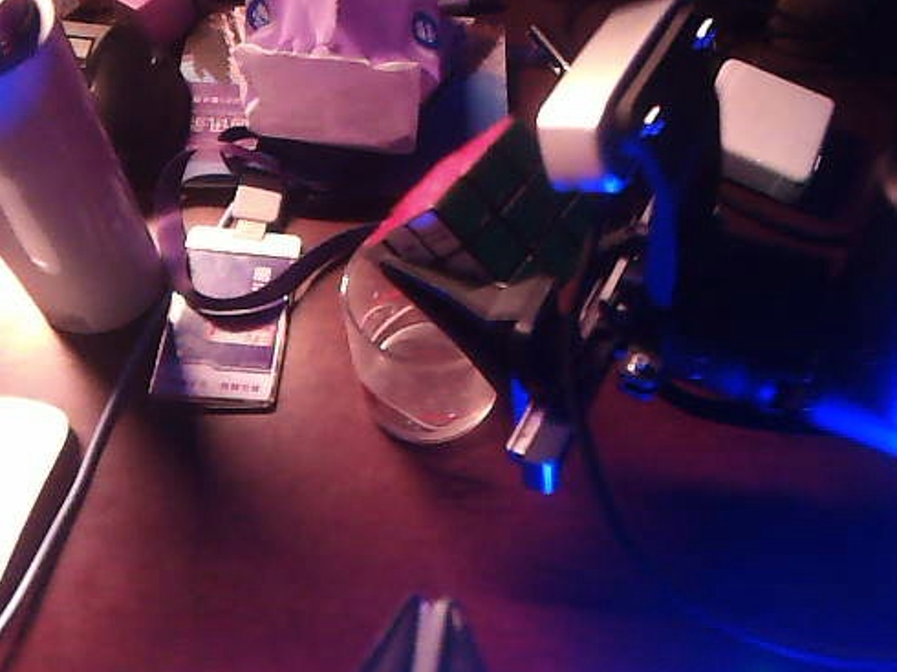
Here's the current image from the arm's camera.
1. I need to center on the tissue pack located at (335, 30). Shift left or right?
left
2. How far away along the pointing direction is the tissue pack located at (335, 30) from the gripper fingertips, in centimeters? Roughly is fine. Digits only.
38
